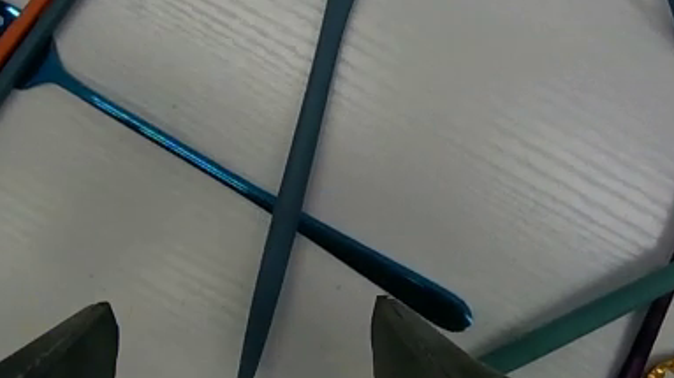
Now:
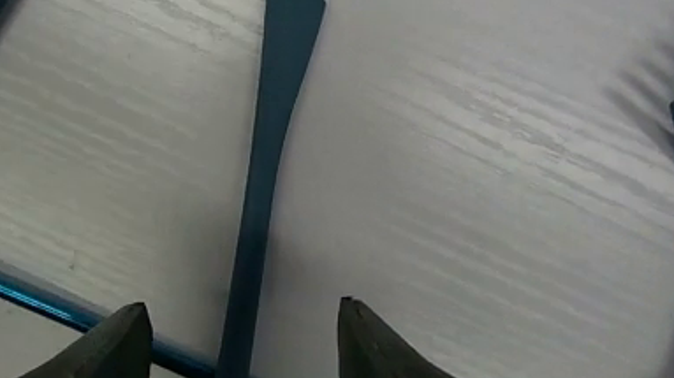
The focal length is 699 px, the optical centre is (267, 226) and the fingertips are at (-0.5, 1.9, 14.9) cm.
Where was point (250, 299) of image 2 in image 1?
[309, 145]
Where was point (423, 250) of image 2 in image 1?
[456, 116]
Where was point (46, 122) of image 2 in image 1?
out of view
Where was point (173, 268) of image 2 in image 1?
[251, 112]
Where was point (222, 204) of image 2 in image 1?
[296, 59]
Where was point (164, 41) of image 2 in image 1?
out of view
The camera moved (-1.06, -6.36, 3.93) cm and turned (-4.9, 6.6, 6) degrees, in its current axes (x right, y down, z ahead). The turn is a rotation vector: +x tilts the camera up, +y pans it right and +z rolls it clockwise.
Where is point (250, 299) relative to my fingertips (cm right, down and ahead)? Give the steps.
Match in image 1: (309, 145)
Lens distortion: small
Corrected for the turn = (309, 145) rotated by (4.9, -6.6, -6) degrees = (217, 84)
Disparity in y = 84 - 299 = -215 px
Pixels from centre = 84 - 226 = -142 px
Depth = (focal length * move down - pixels from centre * move ahead) / disparity = (699 * (-6.36) - (-142) * 3.93) / (-215) = (-4445.64 - (-558.06)) / (-215) = -3887.58 / (-215) = 18.1 cm
Right of the camera = (x - centre x) * depth / focal length = (250 - 267) * 18.1 / 699 = -0.4 cm
Down from the camera = (y - centre y) * depth / focal length = (299 - 226) * 18.1 / 699 = 1.9 cm
From the fingertips = (right, down, depth) - fingertips = (-0.4, 1.9, 18.1) - (-0.5, 1.9, 14.9) = (0.1, 0.0, 3.2) cm
If I closed now, would that point be between the fingertips? no
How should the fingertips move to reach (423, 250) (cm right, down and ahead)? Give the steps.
Match in image 1: (456, 116)
Lens distortion: small
Corrected for the turn = (456, 116) rotated by (4.9, -6.6, -6) degrees = (359, 42)
Disparity in y = 42 - 250 = -208 px
Pixels from centre = 42 - 226 = -184 px
Depth = (focal length * move down - pixels from centre * move ahead) / disparity = (699 * (-6.36) - (-184) * 3.93) / (-208) = (-4445.64 - (-723.12)) / (-208) = -3722.52 / (-208) = 17.9 cm
Right of the camera = (x - centre x) * depth / focal length = (423 - 267) * 17.9 / 699 = 4.0 cm
Down from the camera = (y - centre y) * depth / focal length = (250 - 226) * 17.9 / 699 = 0.6 cm
From the fingertips = (right, down, depth) - fingertips = (4.0, 0.6, 17.9) - (-0.5, 1.9, 14.9) = (4.5, -1.3, 3.0) cm
If I closed now, would that point be between the fingertips? no
